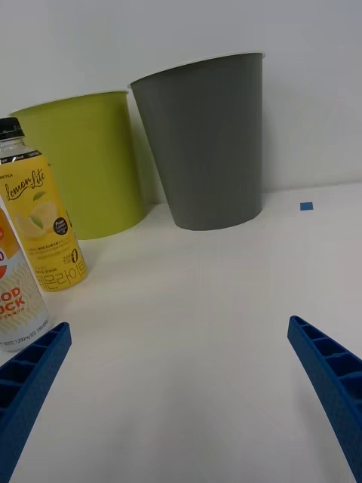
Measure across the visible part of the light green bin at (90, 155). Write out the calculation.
Actual size ~ 22.7 cm
Opposite edges: (68, 99), (91, 238)
Apparent size = sqrt((91 - 68)**2 + (238 - 99)**2) = 141 px
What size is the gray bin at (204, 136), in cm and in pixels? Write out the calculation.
Actual size ~ 22.9 cm
Opposite edges: (195, 63), (241, 222)
Apparent size = sqrt((241 - 195)**2 + (222 - 63)**2) = 166 px
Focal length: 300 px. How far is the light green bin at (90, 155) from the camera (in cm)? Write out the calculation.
Distance = focal length * actual size / apparent size = 300 * 22.7 / 141 = 48.3 cm
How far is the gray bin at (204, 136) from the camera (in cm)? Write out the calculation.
Distance = focal length * actual size / apparent size = 300 * 22.9 / 166 = 41.4 cm
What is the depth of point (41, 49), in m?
0.561
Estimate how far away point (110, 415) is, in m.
0.199
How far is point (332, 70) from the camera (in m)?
0.480
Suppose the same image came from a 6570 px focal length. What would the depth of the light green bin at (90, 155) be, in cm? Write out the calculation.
Distance = focal length * actual size / apparent size = 6570 * 22.7 / 141 = 1057.7 cm
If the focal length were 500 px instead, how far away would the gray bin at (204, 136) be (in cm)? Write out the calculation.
Distance = focal length * actual size / apparent size = 500 * 22.9 / 166 = 69.0 cm
